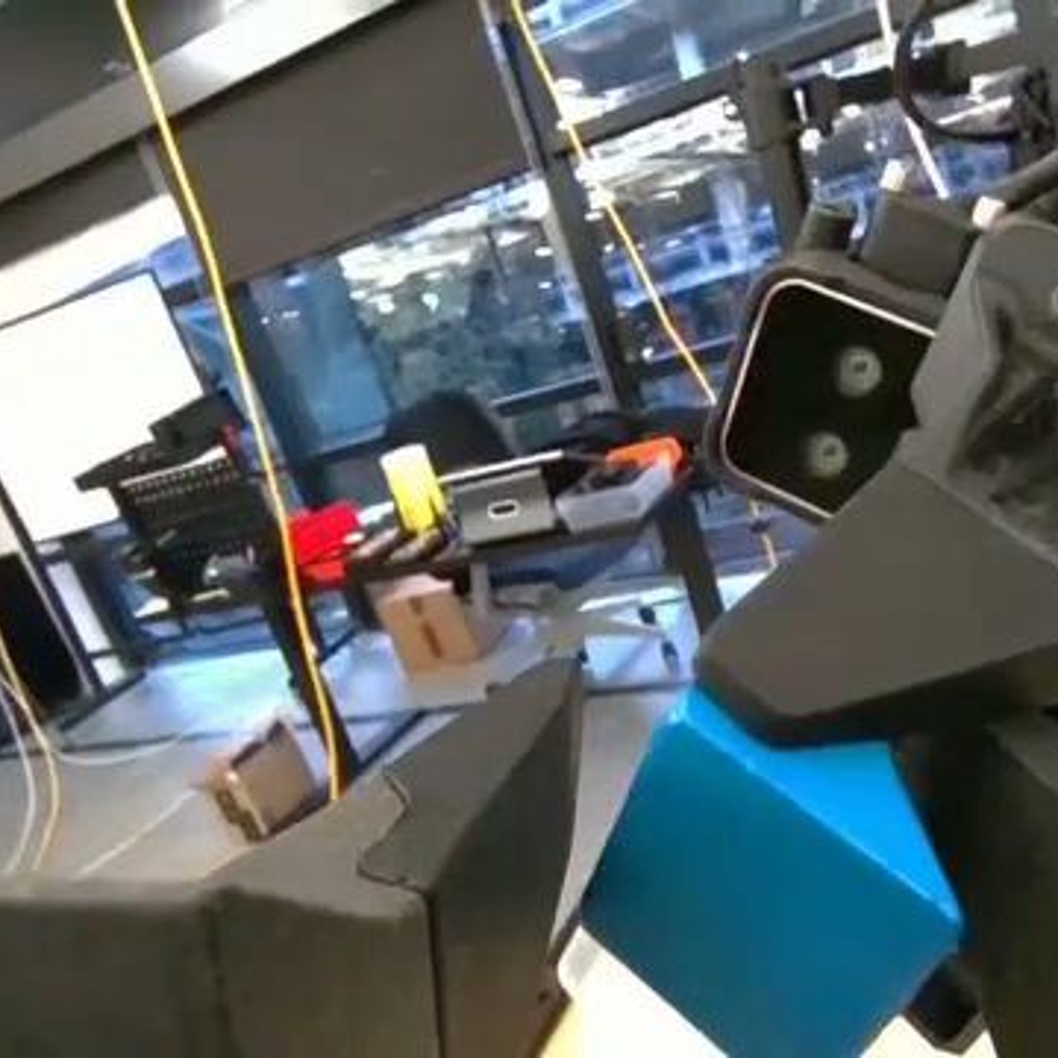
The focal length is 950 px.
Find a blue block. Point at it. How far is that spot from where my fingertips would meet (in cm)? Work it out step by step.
Where the fingertips would meet: pixel (749, 704), depth ≈ 11.0 cm
Blue block: pixel (774, 906), depth ≈ 8.7 cm
Ahead = object depth - fingertip depth = 8.7 - 11.0 = -2.3 cm
Right of the fingertips ≈ 0.0 cm
Down from the fingertips ≈ 1.5 cm
Distance = √(ahead² + right² + down²) = √((-2.3)² + 0.0² + 1.5²) = 2.7 cm
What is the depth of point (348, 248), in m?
3.77
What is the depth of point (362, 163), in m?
3.60
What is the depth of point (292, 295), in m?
3.98
